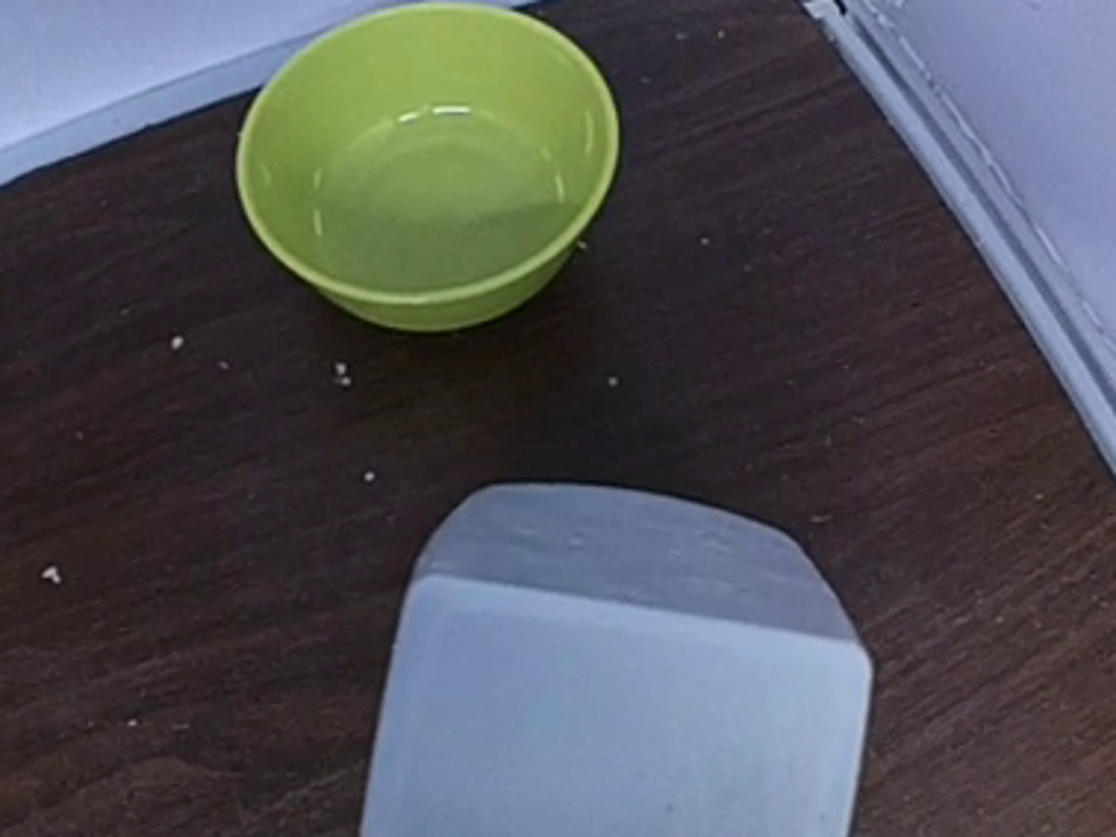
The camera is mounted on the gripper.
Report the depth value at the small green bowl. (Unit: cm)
32.9
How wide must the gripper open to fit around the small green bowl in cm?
11.0
